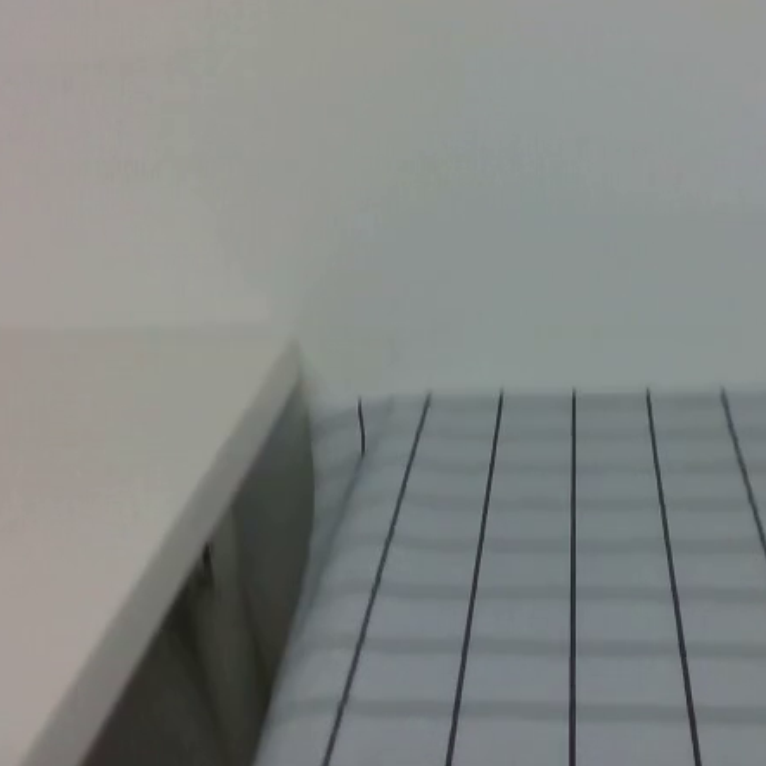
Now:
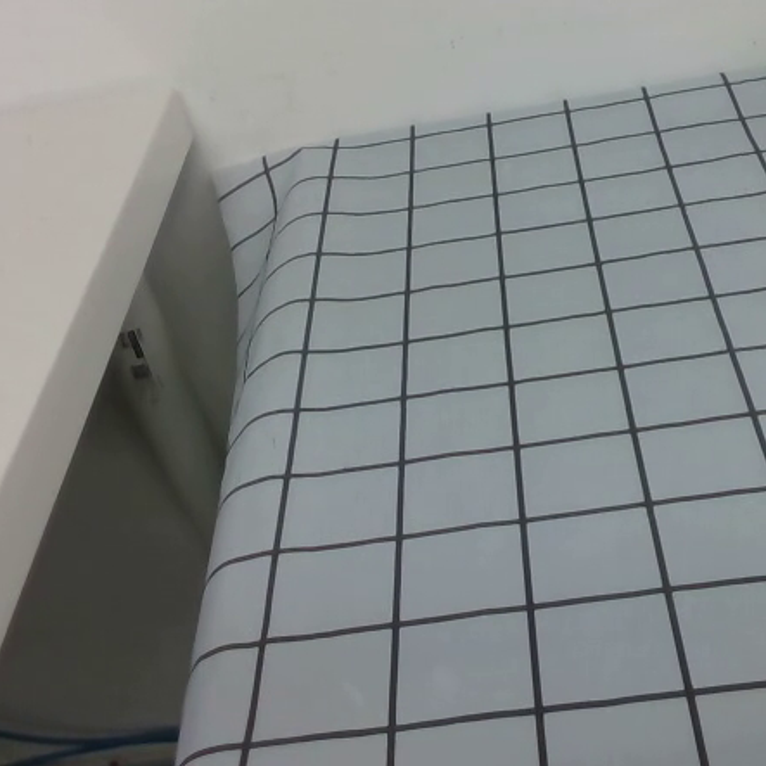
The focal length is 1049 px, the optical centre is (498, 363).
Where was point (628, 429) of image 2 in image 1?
[682, 727]
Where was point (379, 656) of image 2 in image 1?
out of view
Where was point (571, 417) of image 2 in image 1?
[626, 704]
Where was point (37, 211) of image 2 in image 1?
[153, 424]
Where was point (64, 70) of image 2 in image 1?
[201, 299]
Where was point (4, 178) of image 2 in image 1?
[128, 389]
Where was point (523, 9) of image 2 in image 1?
[620, 304]
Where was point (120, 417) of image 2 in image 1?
[172, 626]
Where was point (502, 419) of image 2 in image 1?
[557, 694]
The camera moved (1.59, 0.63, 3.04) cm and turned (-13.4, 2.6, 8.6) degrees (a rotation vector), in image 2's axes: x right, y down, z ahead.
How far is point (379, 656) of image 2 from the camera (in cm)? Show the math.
In image 1: out of view, so can't triangulate
Depth ≈ 38.0 cm
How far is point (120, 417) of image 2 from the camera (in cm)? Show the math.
In image 1: (172, 626)
Lens distortion: small
Without the rotation = (172, 626) rotated by (13.4, -2.6, -8.6) degrees = (156, 426)
Disparity in x = 156 - 120 = 36 px
Pixels from centre = 156 - 498 = -342 px
Depth = (focal length * move right - pixels from centre * move ahead) / disparity = (1049 * 1.59 - (-342) * 3.04) / 36 = (1667.91 - (-1039.68)) / 36 = 2707.59 / 36 = 75.2 cm
